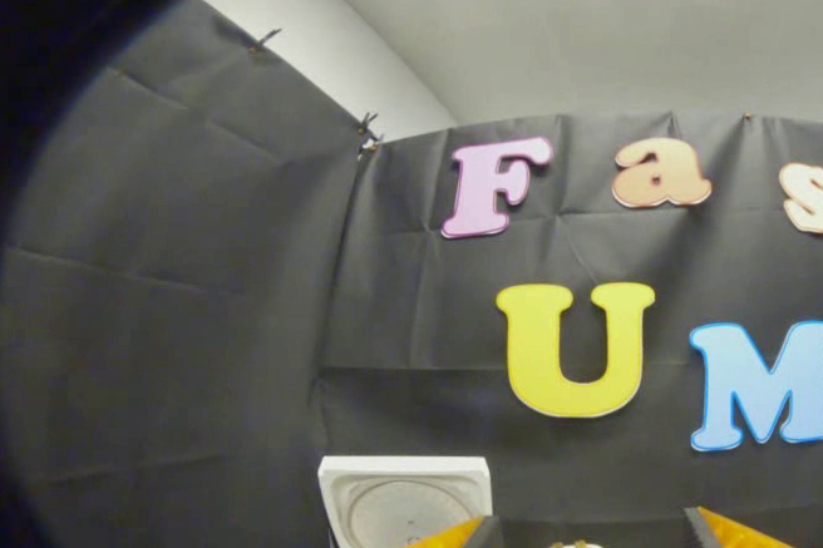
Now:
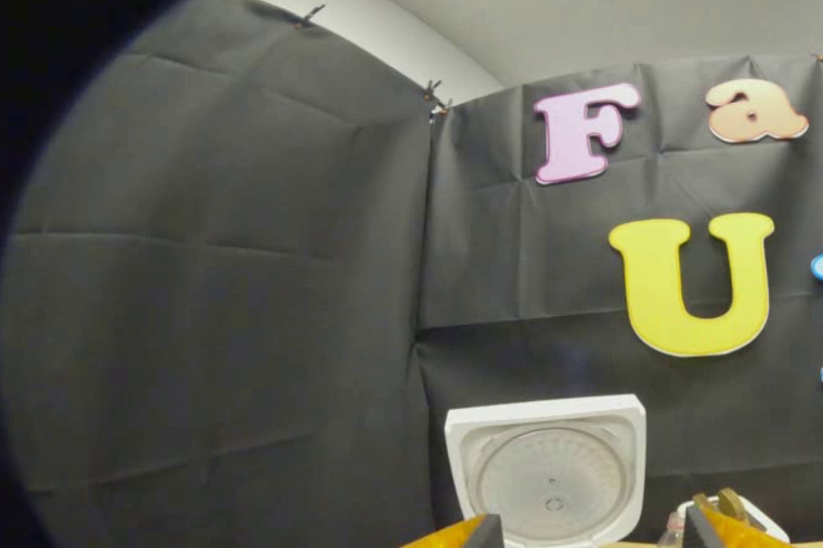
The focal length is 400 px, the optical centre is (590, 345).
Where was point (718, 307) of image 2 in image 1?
[593, 373]
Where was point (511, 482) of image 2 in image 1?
[377, 522]
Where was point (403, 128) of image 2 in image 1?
[331, 164]
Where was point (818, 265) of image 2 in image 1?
[697, 336]
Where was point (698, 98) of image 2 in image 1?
[609, 157]
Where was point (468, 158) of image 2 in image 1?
[385, 201]
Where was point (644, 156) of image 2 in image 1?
[544, 216]
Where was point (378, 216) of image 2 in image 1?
[294, 254]
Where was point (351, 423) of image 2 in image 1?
[257, 452]
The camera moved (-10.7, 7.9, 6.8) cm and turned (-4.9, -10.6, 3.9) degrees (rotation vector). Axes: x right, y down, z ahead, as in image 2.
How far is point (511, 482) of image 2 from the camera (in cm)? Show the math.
Same point in image 1: (377, 522)
Lens distortion: too large to triangulate
Depth by eye ≈ 53.4 cm
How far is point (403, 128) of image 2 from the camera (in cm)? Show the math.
Same point in image 1: (331, 164)
Lens distortion: too large to triangulate
Depth by eye ≈ 100.0 cm
